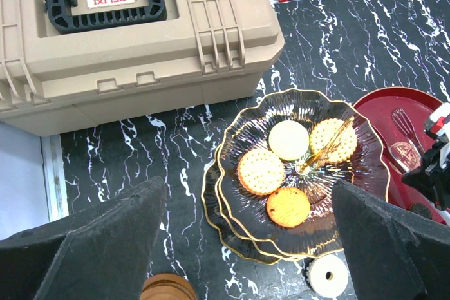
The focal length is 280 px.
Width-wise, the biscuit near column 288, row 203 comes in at 4 cm.
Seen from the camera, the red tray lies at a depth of 60 cm.
